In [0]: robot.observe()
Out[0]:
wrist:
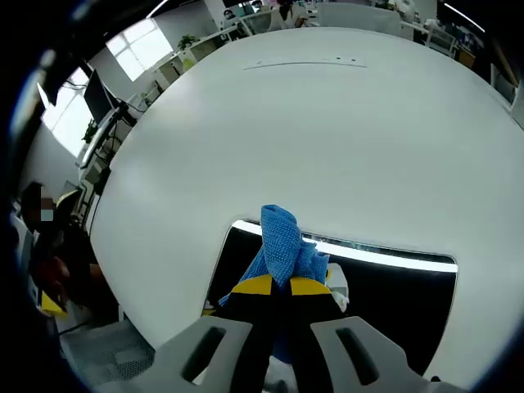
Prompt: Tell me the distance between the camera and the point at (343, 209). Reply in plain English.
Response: The camera is separated from the point at (343, 209) by 5.7 in.

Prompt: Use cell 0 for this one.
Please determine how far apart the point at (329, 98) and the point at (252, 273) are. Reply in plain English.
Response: Measured in 3D, the distance from the point at (329, 98) to the point at (252, 273) is 9.7 in.

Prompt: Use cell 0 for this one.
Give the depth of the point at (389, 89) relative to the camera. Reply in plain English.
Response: Measured from the camera, the point at (389, 89) is 7.8 in away.

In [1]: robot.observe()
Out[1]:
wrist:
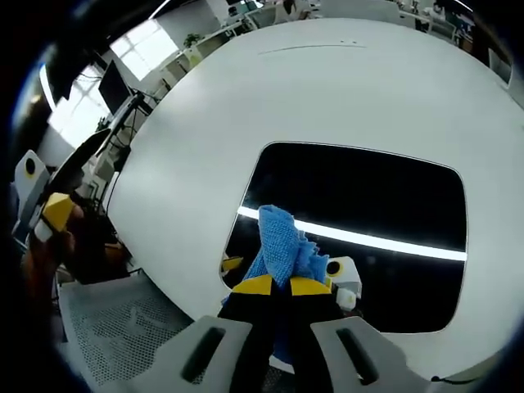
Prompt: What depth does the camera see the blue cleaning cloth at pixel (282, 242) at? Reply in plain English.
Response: The distance from the camera to the blue cleaning cloth at pixel (282, 242) is 4.2 in.

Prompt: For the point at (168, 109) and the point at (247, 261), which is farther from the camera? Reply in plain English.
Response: Of the pair the point at (168, 109) and the point at (247, 261), the one farther out is the point at (168, 109).

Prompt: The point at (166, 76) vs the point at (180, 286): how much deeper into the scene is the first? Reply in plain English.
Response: The depth of the point at (166, 76) exceeds that of the point at (180, 286) by 110.5 in.

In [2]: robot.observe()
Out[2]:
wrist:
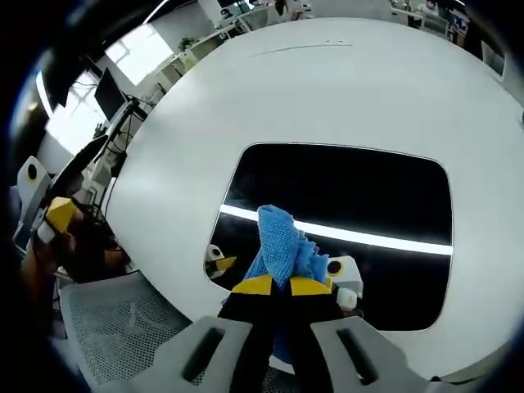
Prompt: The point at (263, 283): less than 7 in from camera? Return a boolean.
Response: true

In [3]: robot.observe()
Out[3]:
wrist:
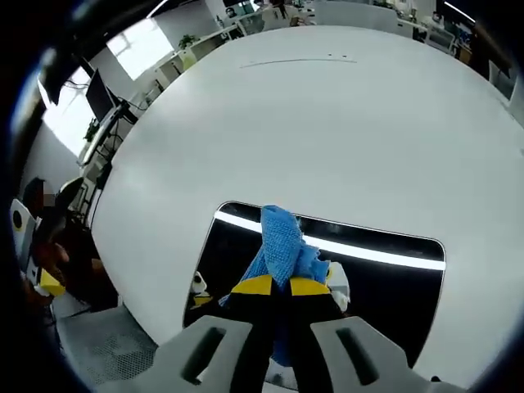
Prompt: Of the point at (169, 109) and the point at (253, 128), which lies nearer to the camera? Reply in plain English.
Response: Of the point at (253, 128) and the point at (169, 109), the one nearer the lens is the point at (253, 128).

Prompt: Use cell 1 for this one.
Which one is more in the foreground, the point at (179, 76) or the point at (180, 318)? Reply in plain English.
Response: Weighing the point at (179, 76) against the point at (180, 318) for camera distance, the nearer is the point at (180, 318).

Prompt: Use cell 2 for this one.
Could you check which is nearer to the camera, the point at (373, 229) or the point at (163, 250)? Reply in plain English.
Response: Of the point at (373, 229) and the point at (163, 250), the shallower in depth is the point at (373, 229).

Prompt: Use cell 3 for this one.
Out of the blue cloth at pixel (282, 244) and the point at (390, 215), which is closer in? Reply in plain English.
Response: Comparing the blue cloth at pixel (282, 244) and the point at (390, 215), the smaller distance from the camera belongs to the blue cloth at pixel (282, 244).

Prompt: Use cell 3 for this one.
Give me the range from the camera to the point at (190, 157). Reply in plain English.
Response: In camera coordinates, the point at (190, 157) has a depth of 9.2 in.

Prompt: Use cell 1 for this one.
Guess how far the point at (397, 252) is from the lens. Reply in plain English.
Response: The estimated depth of the point at (397, 252) from the camera is 4.1 in.

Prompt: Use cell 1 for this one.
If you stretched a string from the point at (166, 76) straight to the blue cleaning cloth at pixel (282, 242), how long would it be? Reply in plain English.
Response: The distance of the point at (166, 76) from the blue cleaning cloth at pixel (282, 242) is about 201.6 in.

